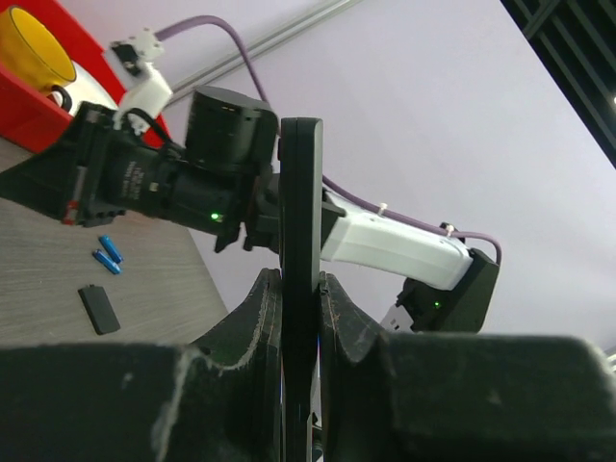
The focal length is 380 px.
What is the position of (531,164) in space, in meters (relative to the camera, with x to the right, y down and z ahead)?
(0.509, -0.158, 0.855)

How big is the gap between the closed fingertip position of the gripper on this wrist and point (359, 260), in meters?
0.24

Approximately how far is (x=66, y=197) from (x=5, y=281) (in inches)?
4.34

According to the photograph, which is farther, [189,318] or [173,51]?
[173,51]

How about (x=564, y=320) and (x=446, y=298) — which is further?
(x=564, y=320)

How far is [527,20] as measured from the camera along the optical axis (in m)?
2.19

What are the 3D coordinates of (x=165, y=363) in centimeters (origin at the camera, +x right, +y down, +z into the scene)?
(-1.3, 1.1, 3.3)

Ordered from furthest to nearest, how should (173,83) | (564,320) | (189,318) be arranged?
(173,83) > (564,320) > (189,318)

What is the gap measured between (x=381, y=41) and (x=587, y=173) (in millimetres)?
565

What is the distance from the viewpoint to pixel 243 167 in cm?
30.7

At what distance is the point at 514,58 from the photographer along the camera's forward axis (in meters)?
0.88

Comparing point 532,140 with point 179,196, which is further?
point 532,140

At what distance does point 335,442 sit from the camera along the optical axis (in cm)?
7.2

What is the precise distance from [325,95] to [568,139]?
1.860ft

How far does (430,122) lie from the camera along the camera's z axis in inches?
34.74

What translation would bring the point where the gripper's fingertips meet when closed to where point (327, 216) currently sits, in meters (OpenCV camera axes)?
(0.020, -0.033, 0.185)

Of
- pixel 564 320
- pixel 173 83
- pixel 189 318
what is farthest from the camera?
pixel 173 83

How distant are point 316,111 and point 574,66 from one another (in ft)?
7.03

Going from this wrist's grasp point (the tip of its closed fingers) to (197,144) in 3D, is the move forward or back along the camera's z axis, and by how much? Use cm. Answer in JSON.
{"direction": "forward", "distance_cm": 14.1}

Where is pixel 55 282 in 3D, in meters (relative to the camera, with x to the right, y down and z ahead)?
(-0.262, 0.051, 0.387)

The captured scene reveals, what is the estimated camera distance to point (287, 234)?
0.376 ft

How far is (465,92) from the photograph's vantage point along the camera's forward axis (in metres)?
0.88

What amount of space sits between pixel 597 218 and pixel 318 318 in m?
0.96

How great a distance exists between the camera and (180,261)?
72.5 cm

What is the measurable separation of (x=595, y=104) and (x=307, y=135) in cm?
286.7

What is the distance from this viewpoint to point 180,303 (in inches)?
24.97

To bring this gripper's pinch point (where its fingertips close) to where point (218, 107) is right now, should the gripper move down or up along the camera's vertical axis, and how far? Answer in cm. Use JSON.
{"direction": "up", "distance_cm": 11.1}
